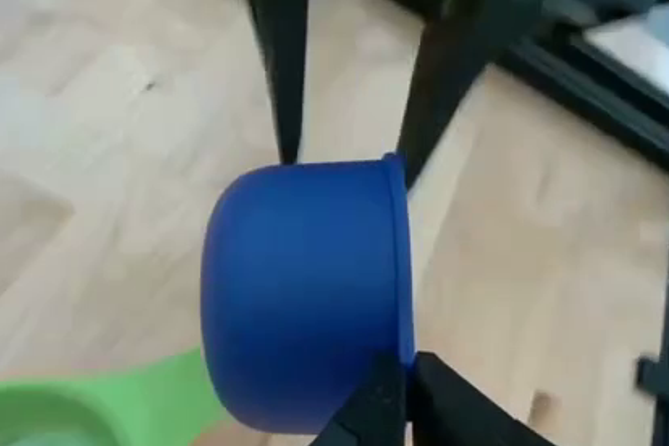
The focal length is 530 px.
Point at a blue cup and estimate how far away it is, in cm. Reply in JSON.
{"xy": [307, 281], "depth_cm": 11.0}
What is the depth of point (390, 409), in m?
0.077
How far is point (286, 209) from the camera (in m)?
0.118
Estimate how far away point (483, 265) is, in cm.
34.7
